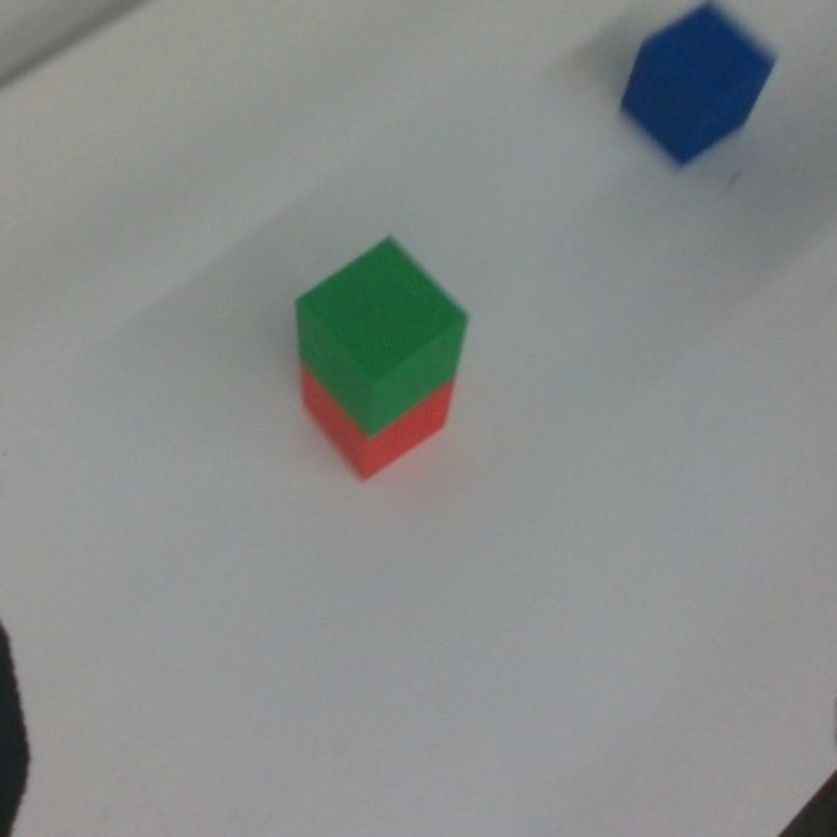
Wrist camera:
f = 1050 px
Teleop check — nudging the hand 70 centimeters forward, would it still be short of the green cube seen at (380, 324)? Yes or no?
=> no
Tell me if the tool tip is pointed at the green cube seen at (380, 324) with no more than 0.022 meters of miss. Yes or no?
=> no
